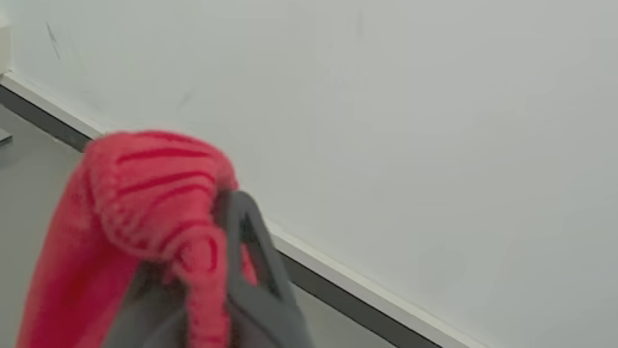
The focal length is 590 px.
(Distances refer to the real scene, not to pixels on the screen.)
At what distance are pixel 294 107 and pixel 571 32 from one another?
0.301 meters

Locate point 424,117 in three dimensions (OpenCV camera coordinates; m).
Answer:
(0.121, -0.060, 0.647)

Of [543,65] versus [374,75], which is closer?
[543,65]

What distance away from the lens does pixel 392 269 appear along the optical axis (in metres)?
0.752

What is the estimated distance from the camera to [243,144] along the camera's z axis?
30.47 inches

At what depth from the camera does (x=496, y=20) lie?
572 millimetres

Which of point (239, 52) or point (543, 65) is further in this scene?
point (239, 52)

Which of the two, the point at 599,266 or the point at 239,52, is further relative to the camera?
the point at 239,52

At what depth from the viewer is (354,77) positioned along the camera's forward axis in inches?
26.05

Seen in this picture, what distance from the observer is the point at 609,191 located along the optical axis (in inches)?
23.43

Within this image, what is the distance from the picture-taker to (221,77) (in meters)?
0.744

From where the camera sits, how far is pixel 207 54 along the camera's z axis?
2.427 feet

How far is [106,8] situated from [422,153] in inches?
18.55

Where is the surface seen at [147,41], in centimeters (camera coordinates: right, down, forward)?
(-22.1, -18.3, 77.7)

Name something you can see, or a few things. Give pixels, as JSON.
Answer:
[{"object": "red clothing", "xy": [65, 339]}]

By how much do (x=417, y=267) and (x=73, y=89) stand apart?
0.582 m

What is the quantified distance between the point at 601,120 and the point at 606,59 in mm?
57

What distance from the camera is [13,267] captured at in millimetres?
709
